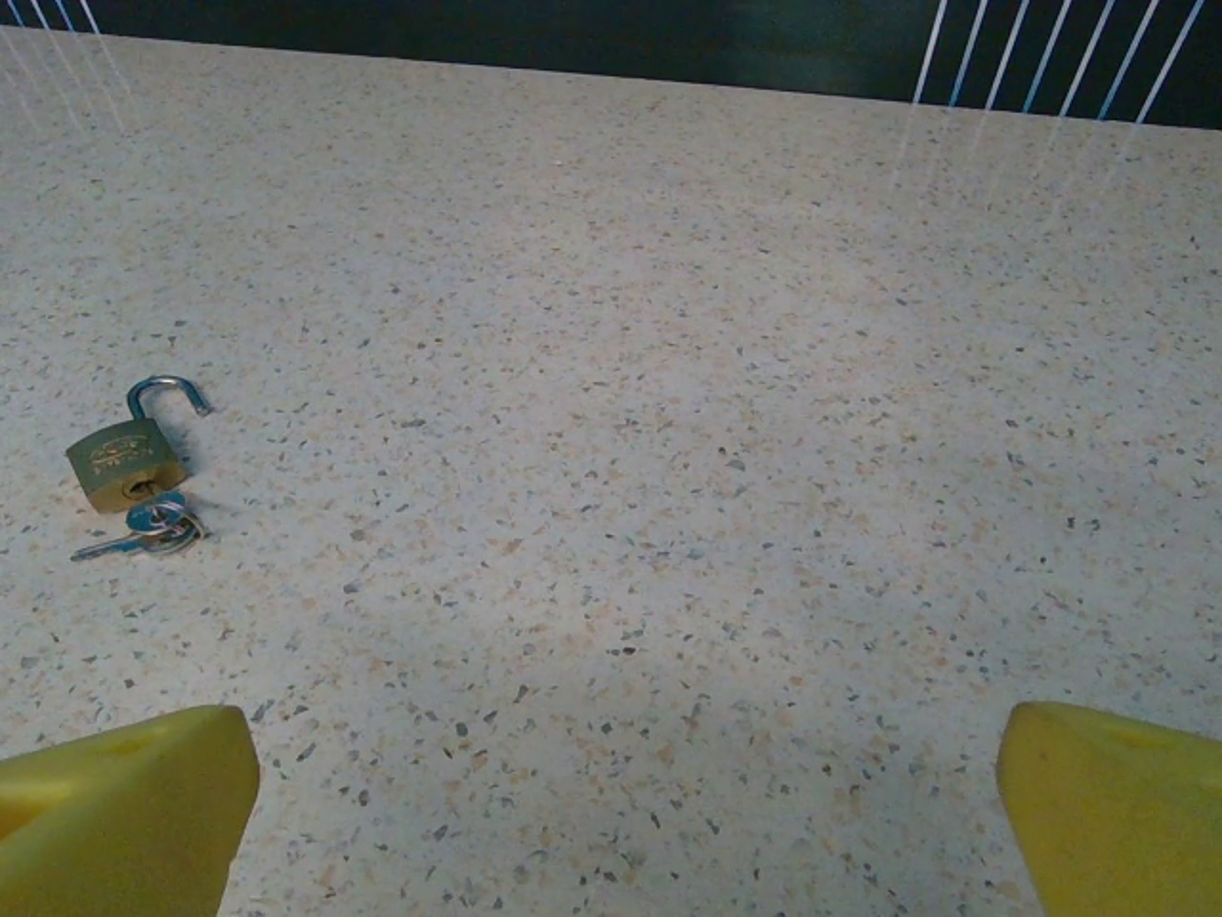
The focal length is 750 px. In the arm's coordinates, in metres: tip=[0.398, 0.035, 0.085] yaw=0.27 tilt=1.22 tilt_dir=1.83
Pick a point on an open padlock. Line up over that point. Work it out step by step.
Open padlock: at (126, 459)
Where the gripper would land: (617, 902)
Error right in the picture ≈ -0.142 m
Error up in the picture ≈ 0.110 m
Picture right, in the arm's axes = (cos(yaw), sin(yaw)) = (cos(0.27), sin(0.27)) = (0.964, 0.267)
Picture up, in the arm's axes = (-sin(yaw), cos(yaw)) = (-0.267, 0.964)
Move = error right × picture right + error up × picture up = -0.142 × (0.964, 0.267) + 0.110 × (-0.267, 0.964) = (-0.166, 0.068) m
New position = tip + move = (0.398, 0.035) + (-0.166, 0.068) = (0.232, 0.103) m
Distance to move = √((-0.166)² + 0.068²) = 0.179 m
Already lined up (within 0.02 m)? 0.179 ≥ 0.02, so no
